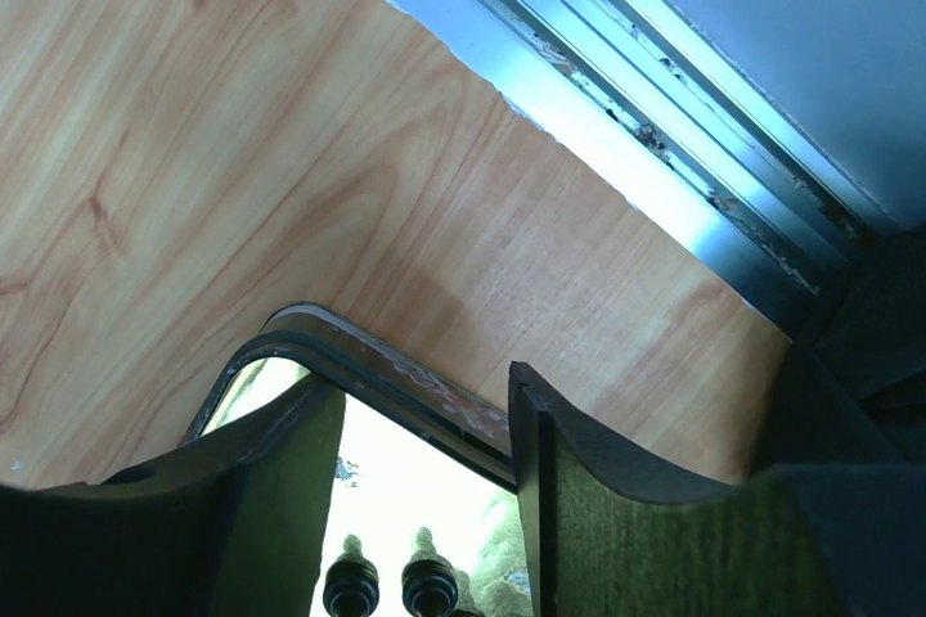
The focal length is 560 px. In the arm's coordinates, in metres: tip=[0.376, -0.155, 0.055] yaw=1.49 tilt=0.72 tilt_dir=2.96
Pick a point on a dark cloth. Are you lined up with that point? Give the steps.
Dark cloth: at (886, 386)
Going straight down, the gripper lands at: (420, 348)
Gap right in the picture ≈ 0.131 m
Gap up in the picture ≈ -0.005 m
Picture right, in the arm's axes = (cos(yaw), sin(yaw)) = (cos(1.49), sin(1.49)) = (0.081, 0.997)
Picture up, in the arm's axes = (-sin(yaw), cos(yaw)) = (-0.997, 0.081)
Move = gap right · picture right + gap up · picture up = 0.131 · (0.081, 0.997) + (-0.005) · (-0.997, 0.081) = (0.016, 0.130) m
New position = tip + move = (0.376, -0.155) + (0.016, 0.130) = (0.392, -0.025) m
Length of the move = √(0.016² + 0.130²) = 0.131 m
Lined up (within 0.02 m)? 0.131 ≥ 0.02, so no
